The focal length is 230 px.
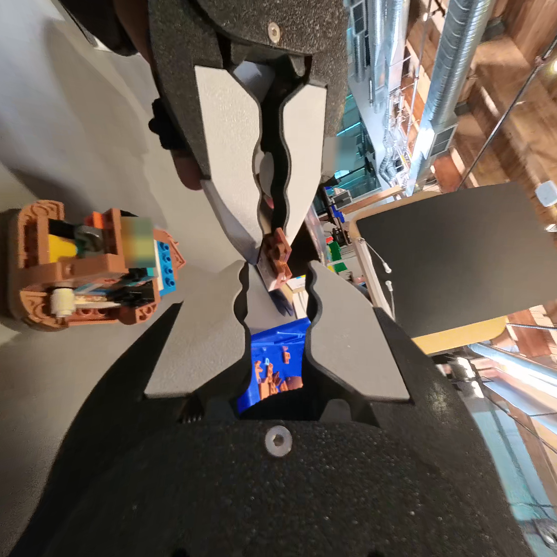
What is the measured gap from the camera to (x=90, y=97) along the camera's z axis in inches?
7.20

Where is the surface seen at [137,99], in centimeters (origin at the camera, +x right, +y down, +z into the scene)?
(-14.1, -18.0, 23.4)

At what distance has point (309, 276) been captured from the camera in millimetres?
116

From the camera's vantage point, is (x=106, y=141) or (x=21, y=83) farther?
(x=106, y=141)

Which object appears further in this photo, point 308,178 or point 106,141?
point 106,141

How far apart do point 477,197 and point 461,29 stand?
324.4cm

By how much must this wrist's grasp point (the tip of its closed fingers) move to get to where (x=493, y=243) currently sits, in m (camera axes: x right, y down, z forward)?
(0.479, -0.069, 0.375)

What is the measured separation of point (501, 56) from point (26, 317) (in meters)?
4.783

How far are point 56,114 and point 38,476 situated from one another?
0.667ft

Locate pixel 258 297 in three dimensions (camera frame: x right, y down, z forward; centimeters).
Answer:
(-2.9, 2.7, 33.4)

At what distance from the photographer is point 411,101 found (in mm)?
4932

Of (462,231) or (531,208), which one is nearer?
(462,231)

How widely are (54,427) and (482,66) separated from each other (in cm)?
471.2

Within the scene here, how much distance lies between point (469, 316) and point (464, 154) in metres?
4.958

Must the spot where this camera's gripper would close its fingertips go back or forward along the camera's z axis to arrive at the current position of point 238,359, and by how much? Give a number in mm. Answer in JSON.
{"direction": "back", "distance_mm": 73}

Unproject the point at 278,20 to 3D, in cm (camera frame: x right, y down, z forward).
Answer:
(0.0, -10.5, 9.5)

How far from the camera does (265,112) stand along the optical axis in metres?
0.125

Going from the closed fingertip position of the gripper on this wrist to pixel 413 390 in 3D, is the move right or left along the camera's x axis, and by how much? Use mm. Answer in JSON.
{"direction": "right", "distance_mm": 38}

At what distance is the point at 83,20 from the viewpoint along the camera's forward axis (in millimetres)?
116

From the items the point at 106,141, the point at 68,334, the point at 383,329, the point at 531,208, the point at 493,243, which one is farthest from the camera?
the point at 531,208

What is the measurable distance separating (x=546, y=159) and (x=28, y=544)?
4.128 metres

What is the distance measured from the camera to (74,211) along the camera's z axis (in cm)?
14.4

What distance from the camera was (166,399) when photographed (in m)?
0.061

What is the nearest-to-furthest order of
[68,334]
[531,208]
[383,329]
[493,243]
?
[383,329], [68,334], [493,243], [531,208]

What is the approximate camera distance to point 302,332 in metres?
0.200

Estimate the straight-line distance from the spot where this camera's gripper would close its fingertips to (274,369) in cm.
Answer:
20.5

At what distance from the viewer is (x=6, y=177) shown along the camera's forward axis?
0.120 m
